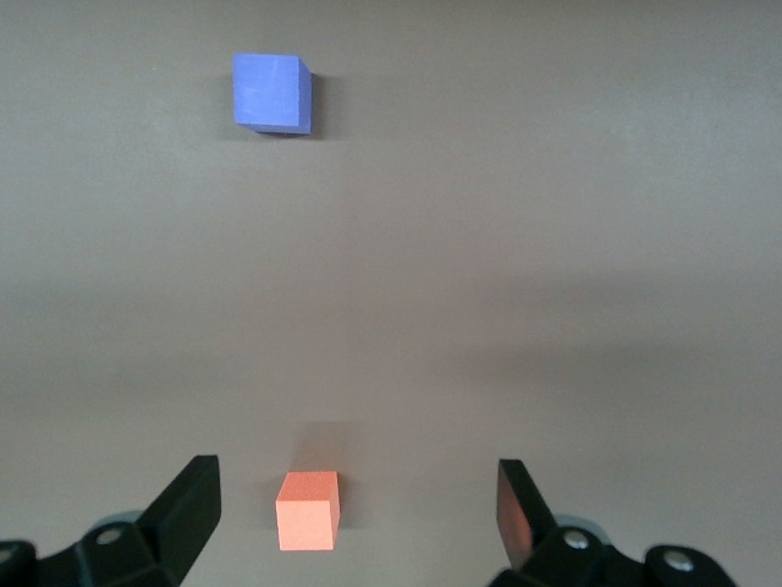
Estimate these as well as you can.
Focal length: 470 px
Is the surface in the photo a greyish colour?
Yes, the surface is grey.
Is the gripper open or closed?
Open
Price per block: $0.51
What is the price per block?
$0.51
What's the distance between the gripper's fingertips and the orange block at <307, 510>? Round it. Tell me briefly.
About 0.41 m from the orange block at <307, 510>.
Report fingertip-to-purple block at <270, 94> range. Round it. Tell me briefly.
Approximately 0.37 m.
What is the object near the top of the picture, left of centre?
A blue block
